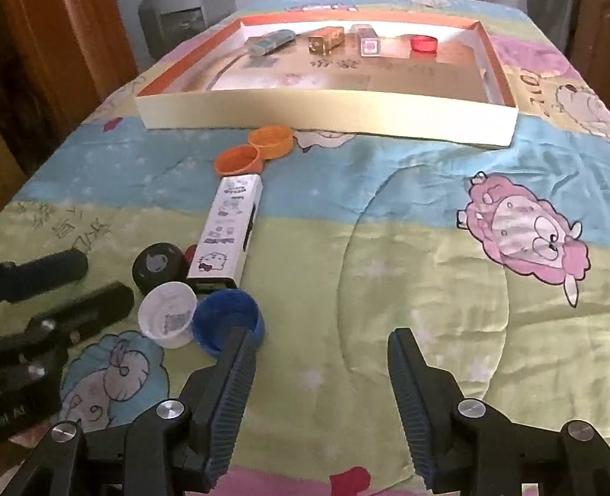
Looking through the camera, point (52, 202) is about 25 centimeters away.
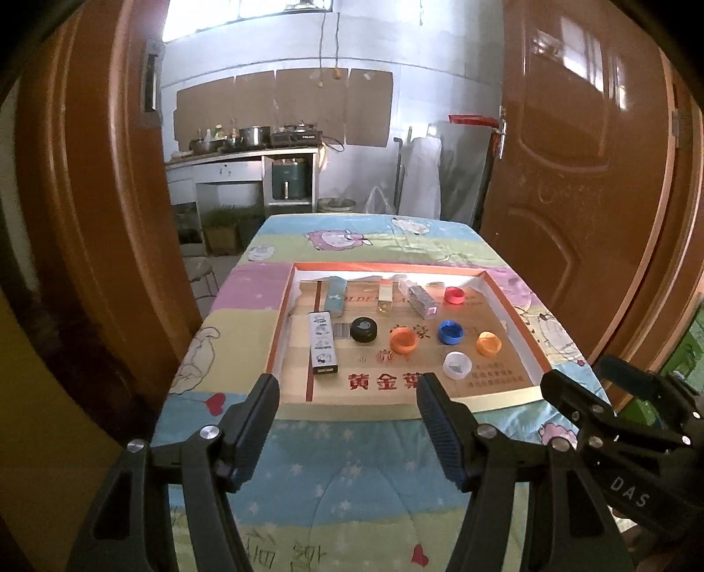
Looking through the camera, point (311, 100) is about 160 centimeters away.
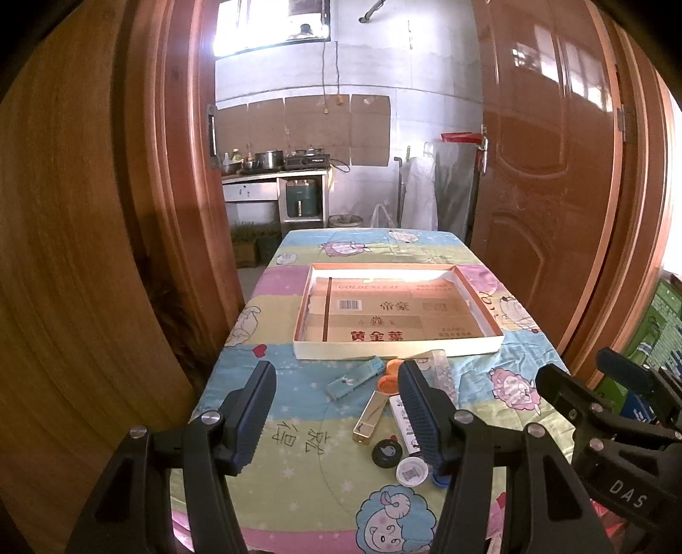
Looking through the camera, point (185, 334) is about 29 centimeters away.
